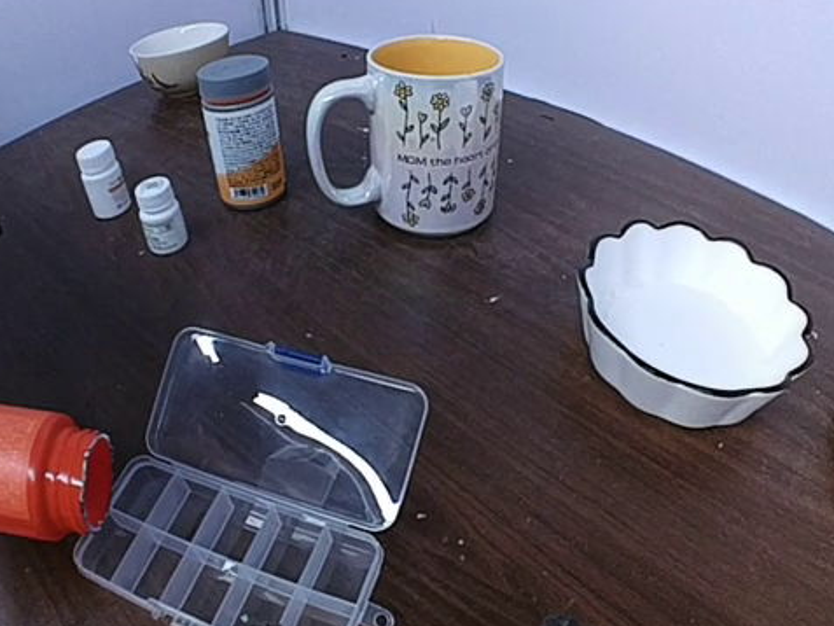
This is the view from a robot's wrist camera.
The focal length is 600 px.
For a robot that picked up the white scalloped bowl at (696, 331), which way would it carry it to reach the orange bottle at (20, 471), left or right in the frame? left
Is the flowered mug narrow enough to fit between gripper fingers that open to 0.2 m? yes
To get to the orange bottle in this view, which way must the flowered mug slide, left or right? left
which direction in depth does the white scalloped bowl at (696, 331) travel to get to the orange bottle: farther from the camera or closer to it? closer
Tell me whether the flowered mug has to head closer to the camera or farther from the camera to reach the orange bottle. closer
